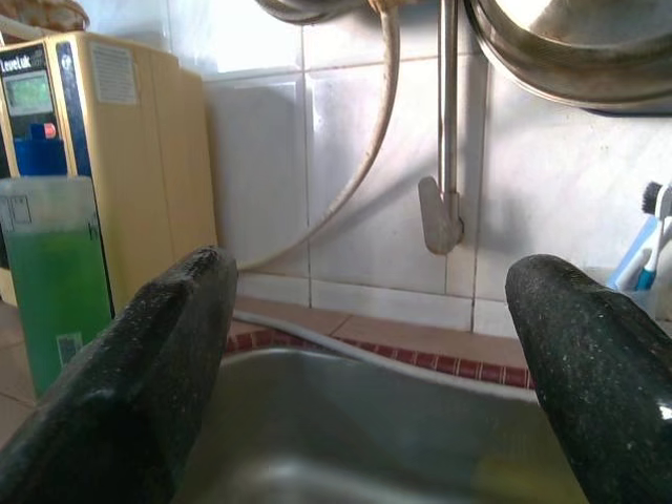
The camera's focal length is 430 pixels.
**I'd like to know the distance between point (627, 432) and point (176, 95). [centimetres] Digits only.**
47.5

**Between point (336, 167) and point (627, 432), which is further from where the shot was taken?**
point (336, 167)

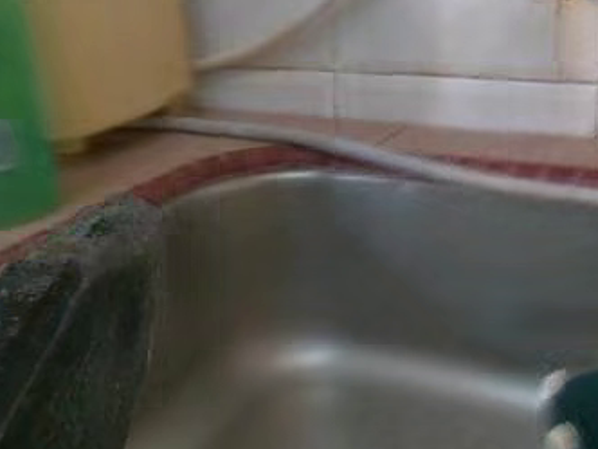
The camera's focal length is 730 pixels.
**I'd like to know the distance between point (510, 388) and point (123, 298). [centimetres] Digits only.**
41.1

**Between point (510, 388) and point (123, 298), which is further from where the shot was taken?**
point (510, 388)

